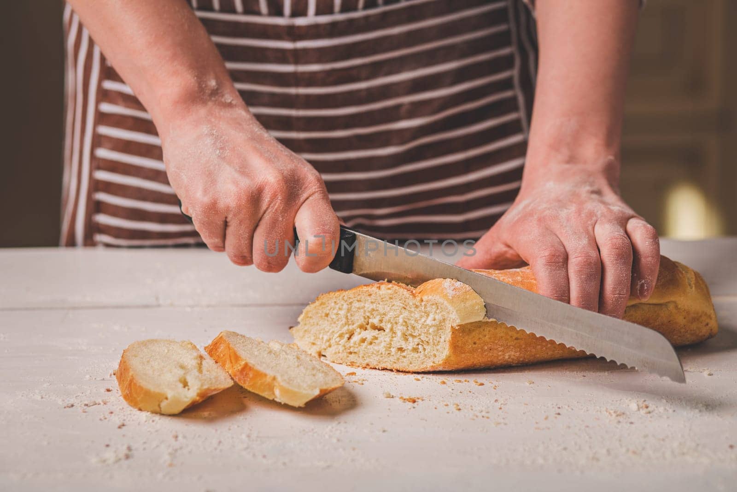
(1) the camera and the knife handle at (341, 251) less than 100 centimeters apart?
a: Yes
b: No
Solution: a: Yes
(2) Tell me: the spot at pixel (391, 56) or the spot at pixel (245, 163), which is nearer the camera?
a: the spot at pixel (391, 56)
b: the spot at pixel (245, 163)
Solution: b: the spot at pixel (245, 163)
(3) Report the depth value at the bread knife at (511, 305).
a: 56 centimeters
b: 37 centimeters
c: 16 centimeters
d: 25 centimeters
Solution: a: 56 centimeters
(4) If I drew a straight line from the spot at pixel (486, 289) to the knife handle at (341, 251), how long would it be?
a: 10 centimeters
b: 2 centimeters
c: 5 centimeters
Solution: a: 10 centimeters
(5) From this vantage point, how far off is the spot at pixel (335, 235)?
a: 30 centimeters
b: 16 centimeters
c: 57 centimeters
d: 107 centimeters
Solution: c: 57 centimeters
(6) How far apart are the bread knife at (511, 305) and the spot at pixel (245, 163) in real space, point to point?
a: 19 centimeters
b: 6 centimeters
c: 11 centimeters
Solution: a: 19 centimeters
